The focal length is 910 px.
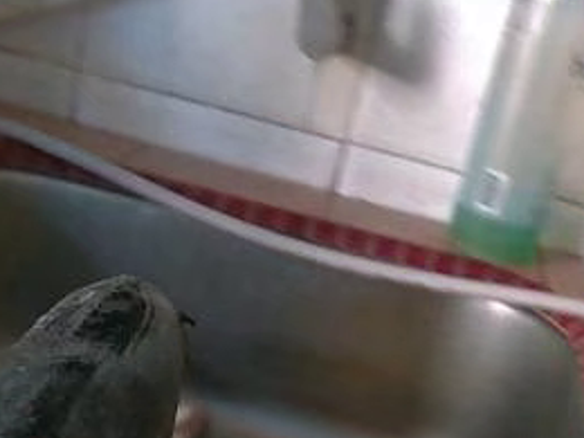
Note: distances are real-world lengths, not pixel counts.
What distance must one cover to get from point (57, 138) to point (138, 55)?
0.080 metres

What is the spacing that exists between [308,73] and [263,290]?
0.522ft

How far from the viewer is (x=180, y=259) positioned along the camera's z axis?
0.585 metres

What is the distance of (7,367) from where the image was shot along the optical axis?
0.078 m

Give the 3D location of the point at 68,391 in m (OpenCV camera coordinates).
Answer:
(-0.018, 0.014, 0.074)

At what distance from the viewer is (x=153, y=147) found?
656mm

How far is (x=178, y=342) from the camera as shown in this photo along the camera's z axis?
101 mm

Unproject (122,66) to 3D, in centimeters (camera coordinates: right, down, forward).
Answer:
(-11.7, -10.5, 65.2)

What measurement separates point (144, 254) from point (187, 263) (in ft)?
0.093

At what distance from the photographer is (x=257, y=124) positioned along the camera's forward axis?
0.649 m

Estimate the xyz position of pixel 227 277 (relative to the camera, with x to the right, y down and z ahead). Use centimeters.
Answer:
(-4.0, 3.8, 58.1)

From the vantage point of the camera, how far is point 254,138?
2.137 ft

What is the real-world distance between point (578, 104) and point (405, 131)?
12.7cm

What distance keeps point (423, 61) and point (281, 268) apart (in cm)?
17.5

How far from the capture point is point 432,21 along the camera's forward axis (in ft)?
2.002

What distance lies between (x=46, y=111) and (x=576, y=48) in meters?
0.370

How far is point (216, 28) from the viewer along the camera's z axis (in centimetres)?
63.5

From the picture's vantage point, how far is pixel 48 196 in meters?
0.591
